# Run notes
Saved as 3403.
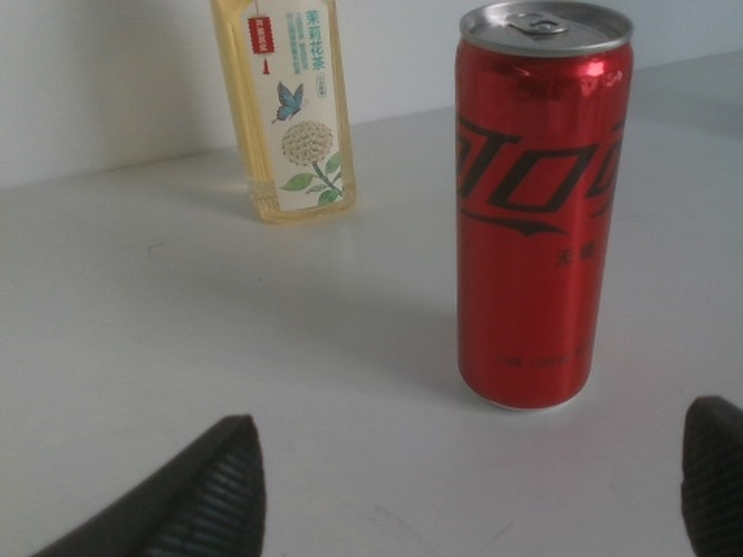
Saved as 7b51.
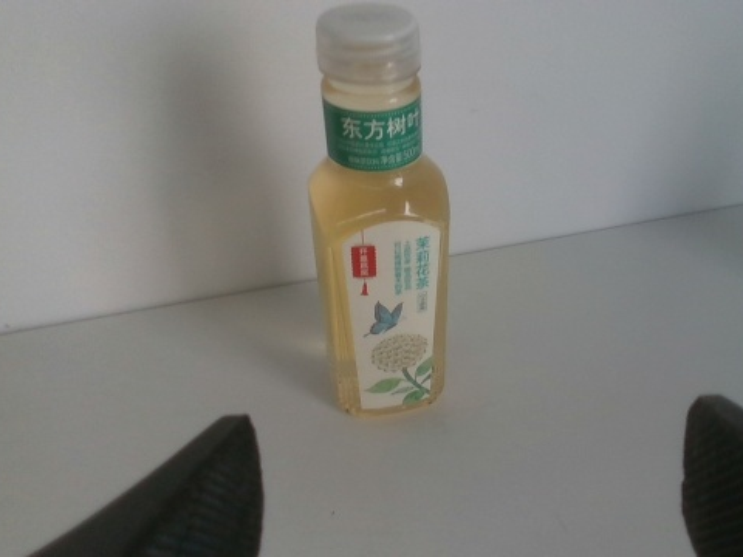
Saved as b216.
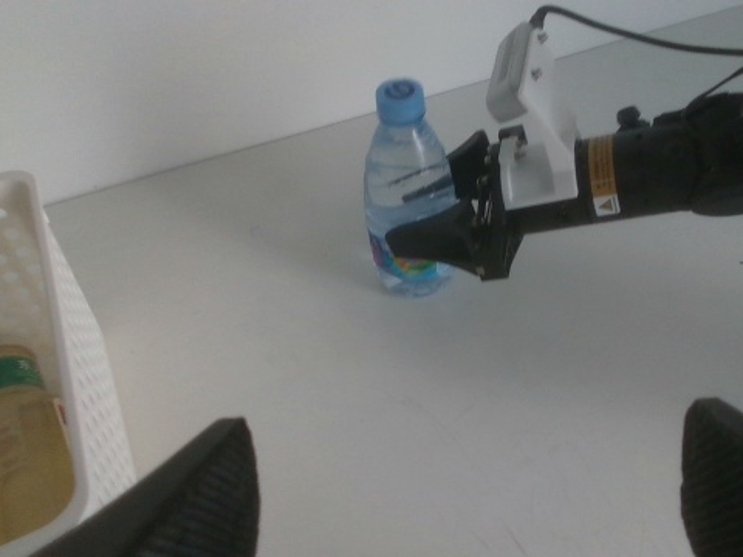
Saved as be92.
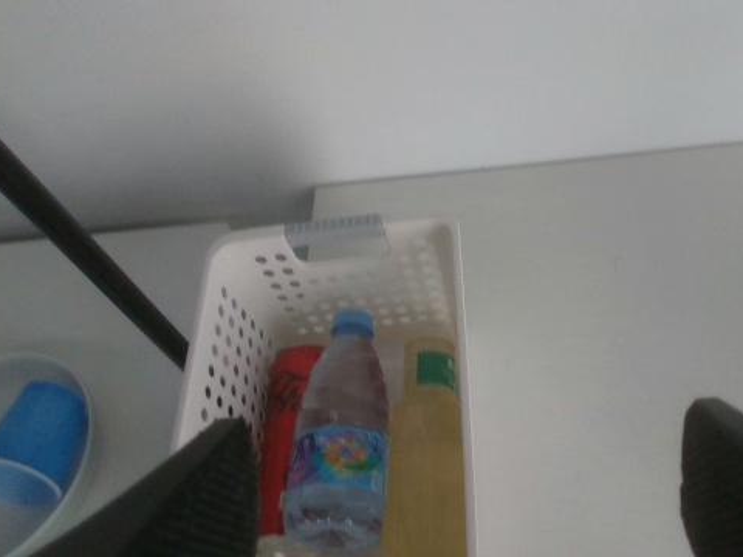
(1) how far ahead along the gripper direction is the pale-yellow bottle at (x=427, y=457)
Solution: Roughly 11.1 inches.
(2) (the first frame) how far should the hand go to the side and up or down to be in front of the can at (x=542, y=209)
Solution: Right by 1.0 inches / up by 0.3 inches.
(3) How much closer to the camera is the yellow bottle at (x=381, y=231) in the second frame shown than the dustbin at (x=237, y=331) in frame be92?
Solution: 8.3 inches.
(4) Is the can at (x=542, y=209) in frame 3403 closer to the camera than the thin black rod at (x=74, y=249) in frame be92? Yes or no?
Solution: Yes.
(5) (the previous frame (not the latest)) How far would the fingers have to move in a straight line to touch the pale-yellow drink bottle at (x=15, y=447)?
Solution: Roughly 14.2 inches.
